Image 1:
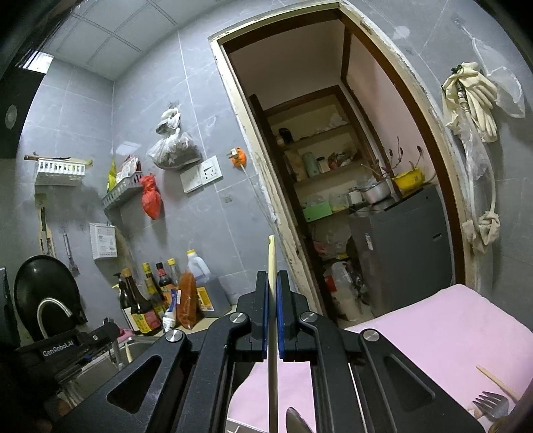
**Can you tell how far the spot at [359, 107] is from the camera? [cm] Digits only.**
152.2

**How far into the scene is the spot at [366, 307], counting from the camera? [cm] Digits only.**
153.4

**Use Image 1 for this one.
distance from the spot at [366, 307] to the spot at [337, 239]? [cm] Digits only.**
68.9

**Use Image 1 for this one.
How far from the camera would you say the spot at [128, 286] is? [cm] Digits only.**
62.0

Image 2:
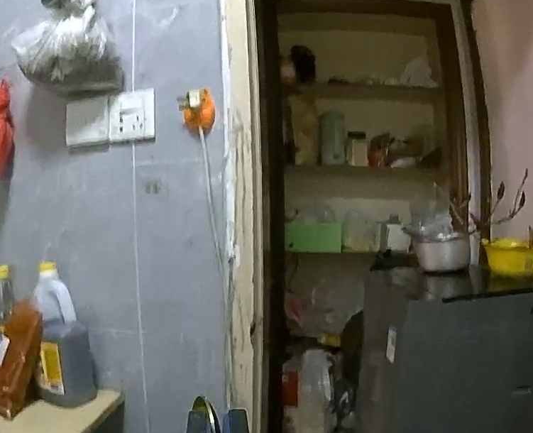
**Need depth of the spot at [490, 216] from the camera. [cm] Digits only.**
166.6

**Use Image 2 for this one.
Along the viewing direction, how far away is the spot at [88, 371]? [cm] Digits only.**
69.0

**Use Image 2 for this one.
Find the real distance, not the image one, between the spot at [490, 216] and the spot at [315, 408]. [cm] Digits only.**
107.1

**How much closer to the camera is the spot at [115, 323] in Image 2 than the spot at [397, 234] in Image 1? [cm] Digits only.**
17.0

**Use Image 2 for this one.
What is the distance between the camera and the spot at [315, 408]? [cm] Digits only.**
158.3

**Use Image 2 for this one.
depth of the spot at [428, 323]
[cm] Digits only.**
104.5

